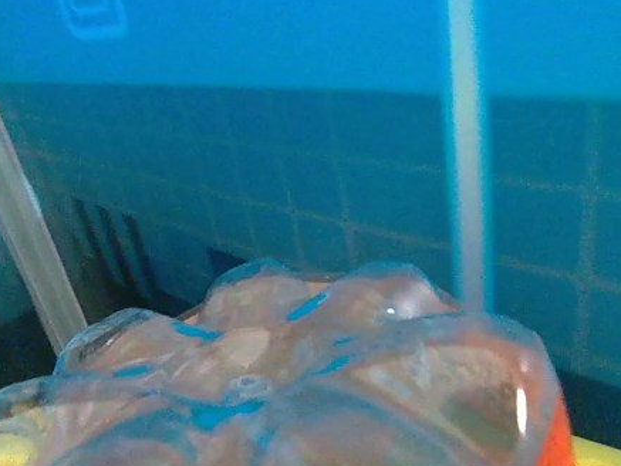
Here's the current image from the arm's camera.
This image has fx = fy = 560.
How far does the spot at (449, 253) sit from the spot at (226, 47)? (in centimeters)
14.3 centimeters
Checking: how far is the spot at (164, 218) from my camera right now? (in centimeters)
39.2 centimeters
Find which of the spot at (614, 249) and the spot at (226, 47) lies farther from the camera.
The spot at (226, 47)
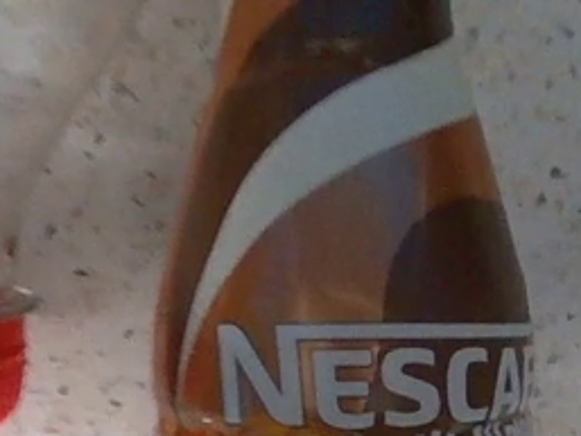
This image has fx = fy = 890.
How far does the spot at (412, 249) sit from the spot at (460, 321)? (in centimeters)
1.1 centimeters
Checking: how far is the spot at (353, 213) from my camera right now? (in centimeters)
10.9 centimeters
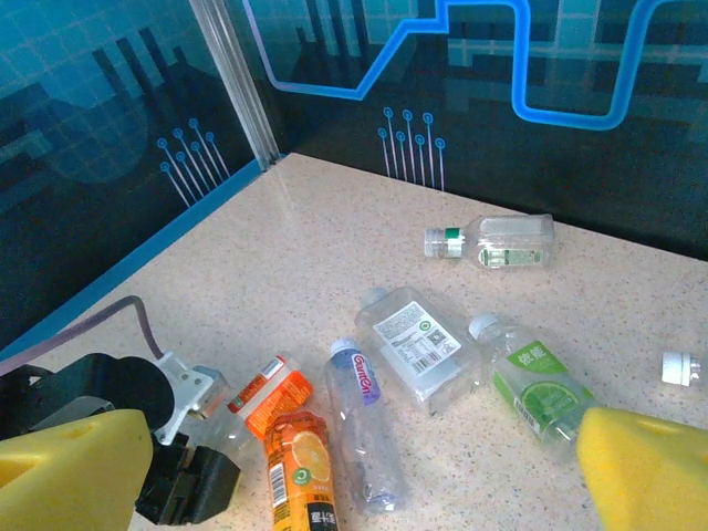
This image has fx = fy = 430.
How far does the spot at (517, 363) sit from the spot at (272, 236)? (in centimeters)
45.6 centimeters
Checking: how far is the spot at (272, 236) from my camera right now? (in centimeters)
73.1 centimeters
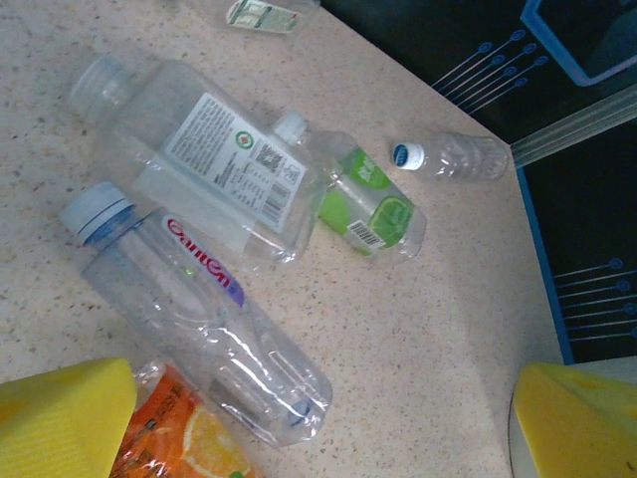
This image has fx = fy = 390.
How far does the spot at (228, 320) sit from the spot at (168, 93)? (in centimeters)
13.8 centimeters
Checking: how far is the spot at (228, 320) from my camera right now? (in centimeters)
20.9 centimeters
